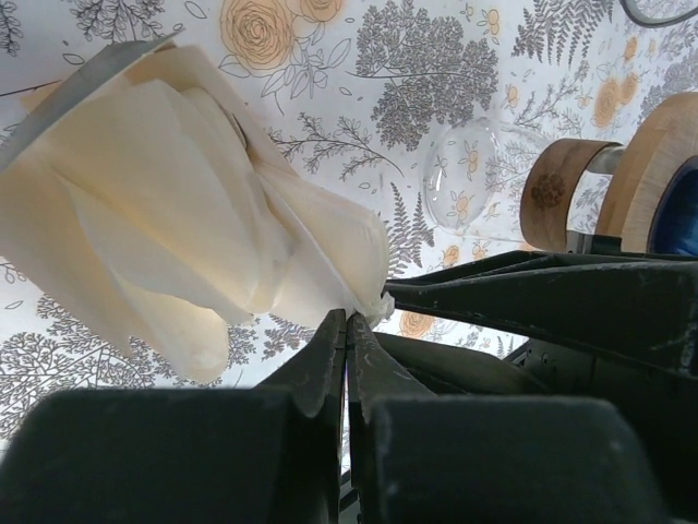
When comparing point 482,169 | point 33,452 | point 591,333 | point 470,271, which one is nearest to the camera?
point 33,452

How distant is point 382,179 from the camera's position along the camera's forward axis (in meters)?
0.286

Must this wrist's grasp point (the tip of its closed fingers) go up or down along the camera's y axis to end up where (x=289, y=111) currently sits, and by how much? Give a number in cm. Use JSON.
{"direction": "up", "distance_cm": 10.4}

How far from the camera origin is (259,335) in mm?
268

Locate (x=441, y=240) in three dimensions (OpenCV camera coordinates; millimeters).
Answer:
(72, -20, 339)

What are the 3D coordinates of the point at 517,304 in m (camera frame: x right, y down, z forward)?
(0.047, 0.011, 0.119)

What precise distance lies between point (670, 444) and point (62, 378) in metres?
0.244

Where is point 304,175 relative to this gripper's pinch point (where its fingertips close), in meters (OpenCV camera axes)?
(-0.025, -0.073, 0.102)

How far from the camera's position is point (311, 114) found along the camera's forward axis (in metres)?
0.241

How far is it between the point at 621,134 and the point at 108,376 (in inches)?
20.50

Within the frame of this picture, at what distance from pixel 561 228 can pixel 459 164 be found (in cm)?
10.9

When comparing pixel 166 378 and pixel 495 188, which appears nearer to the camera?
pixel 166 378

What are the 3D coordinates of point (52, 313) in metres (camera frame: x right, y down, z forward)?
(-0.140, 0.022, 0.198)

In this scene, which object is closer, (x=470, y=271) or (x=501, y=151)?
(x=470, y=271)

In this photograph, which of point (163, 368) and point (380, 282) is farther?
point (163, 368)

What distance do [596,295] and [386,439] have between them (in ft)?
0.289

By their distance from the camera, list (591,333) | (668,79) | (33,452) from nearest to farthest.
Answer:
(33,452) < (591,333) < (668,79)

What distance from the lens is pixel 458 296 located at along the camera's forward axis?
13.4 cm

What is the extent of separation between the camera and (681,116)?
0.186 m

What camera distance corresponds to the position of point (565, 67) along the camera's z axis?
14.26 inches

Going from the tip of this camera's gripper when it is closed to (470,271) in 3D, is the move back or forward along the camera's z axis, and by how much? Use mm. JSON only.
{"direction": "forward", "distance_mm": 23}

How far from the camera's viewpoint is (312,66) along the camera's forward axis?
0.233 m

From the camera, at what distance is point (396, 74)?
266mm

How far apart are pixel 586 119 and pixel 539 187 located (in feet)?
0.727

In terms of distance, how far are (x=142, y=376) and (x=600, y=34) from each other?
1.490 ft

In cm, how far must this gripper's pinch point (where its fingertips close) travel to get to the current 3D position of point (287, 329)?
13.8

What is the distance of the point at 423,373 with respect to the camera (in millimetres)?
143
